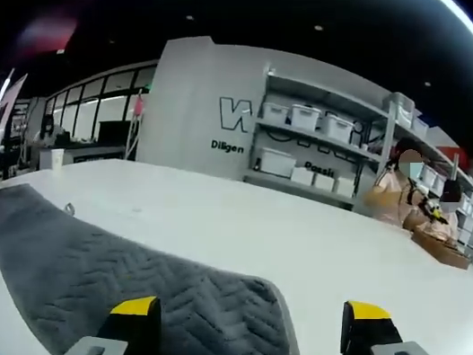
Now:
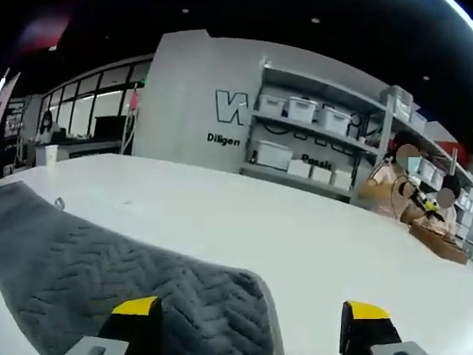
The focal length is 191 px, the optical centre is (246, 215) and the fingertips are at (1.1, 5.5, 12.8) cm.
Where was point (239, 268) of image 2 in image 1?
[252, 276]
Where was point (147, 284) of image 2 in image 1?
[167, 291]
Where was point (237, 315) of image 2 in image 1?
[255, 320]
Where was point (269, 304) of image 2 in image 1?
[283, 308]
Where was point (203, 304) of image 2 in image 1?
[222, 309]
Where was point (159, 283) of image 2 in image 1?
[179, 291]
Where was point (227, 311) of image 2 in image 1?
[245, 316]
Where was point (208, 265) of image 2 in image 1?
[224, 273]
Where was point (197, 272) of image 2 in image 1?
[215, 280]
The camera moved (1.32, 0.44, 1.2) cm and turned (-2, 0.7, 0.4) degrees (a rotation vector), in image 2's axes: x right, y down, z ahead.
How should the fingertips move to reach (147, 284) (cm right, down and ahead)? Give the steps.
Match in image 1: (167, 291)
Lens distortion: too large to triangulate
Depth ≈ 14.1 cm
Right of the camera ≈ -8.5 cm
Down from the camera ≈ 5.9 cm
From the fingertips = (right, down, depth) - fingertips = (-8.5, 5.9, 14.1) - (1.1, 5.5, 12.8) = (-9.6, 0.4, 1.3) cm
Between the fingers? no
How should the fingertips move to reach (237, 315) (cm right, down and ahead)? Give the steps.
Match in image 1: (255, 320)
Lens distortion: too large to triangulate
Depth ≈ 13.4 cm
Right of the camera ≈ -0.7 cm
Down from the camera ≈ 7.8 cm
From the fingertips = (right, down, depth) - fingertips = (-0.7, 7.8, 13.4) - (1.1, 5.5, 12.8) = (-1.8, 2.3, 0.6) cm
Between the fingers? no
